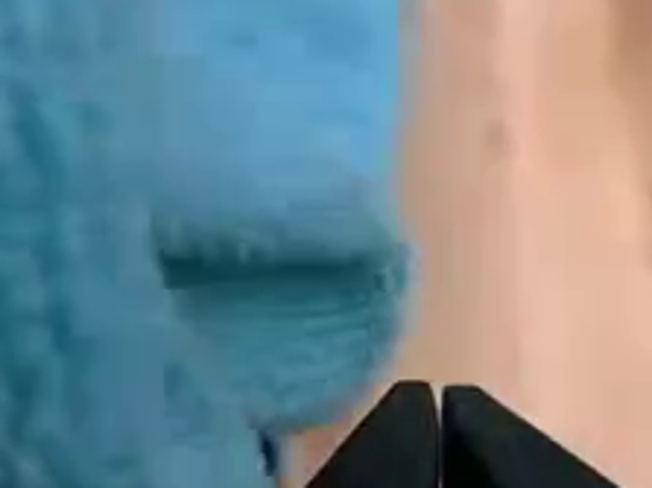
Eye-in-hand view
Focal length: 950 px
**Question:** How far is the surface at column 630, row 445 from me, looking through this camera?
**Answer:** 7.5 in

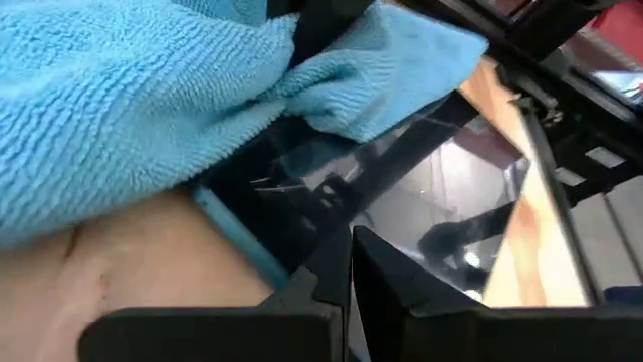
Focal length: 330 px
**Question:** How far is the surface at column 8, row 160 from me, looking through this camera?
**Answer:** 2.7 in

